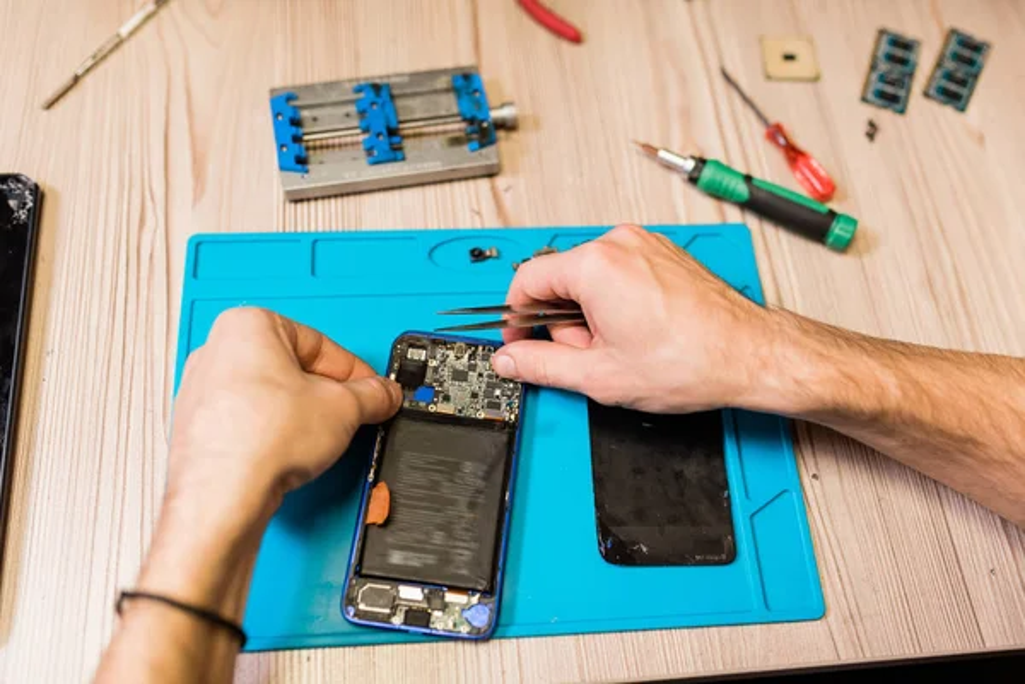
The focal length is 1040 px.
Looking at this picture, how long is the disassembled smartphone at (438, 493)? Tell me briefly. Around 13.9 centimetres, longest side.
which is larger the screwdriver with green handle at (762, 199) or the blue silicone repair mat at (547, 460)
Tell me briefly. Going with the blue silicone repair mat.
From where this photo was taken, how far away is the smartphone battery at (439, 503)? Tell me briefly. Depth: 48.8 centimetres.
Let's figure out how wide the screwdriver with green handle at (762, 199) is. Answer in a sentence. It measures about 1.9 centimetres.
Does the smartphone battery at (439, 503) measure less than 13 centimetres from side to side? Yes.
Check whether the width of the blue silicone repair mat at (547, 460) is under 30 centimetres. Yes.
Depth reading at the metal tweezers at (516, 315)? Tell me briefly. Somewhere near 52.1 centimetres.
